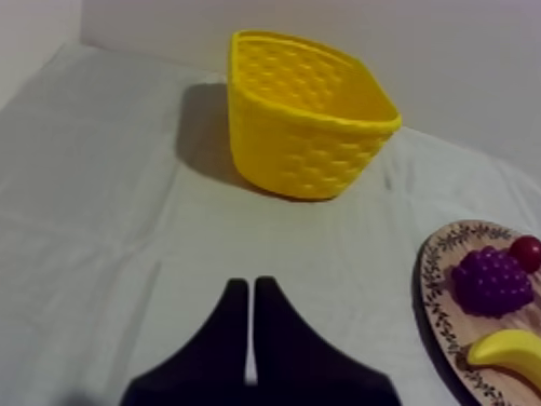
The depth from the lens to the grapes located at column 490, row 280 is 38.1 cm.
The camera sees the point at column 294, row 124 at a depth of 39.2 cm.
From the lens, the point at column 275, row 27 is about 63.3 cm away.
